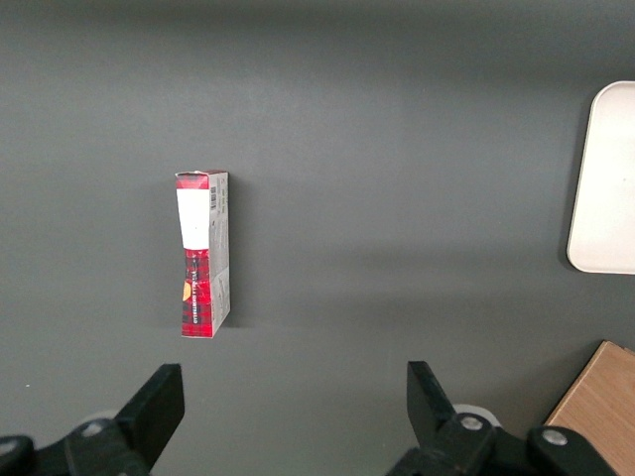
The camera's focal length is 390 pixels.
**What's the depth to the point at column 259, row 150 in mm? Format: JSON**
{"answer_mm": 525}

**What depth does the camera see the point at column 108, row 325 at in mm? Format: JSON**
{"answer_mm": 574}

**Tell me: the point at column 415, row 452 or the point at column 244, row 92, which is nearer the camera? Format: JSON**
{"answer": "point at column 415, row 452"}

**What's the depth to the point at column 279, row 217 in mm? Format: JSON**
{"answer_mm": 545}

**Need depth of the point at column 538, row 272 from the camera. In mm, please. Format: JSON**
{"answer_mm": 563}

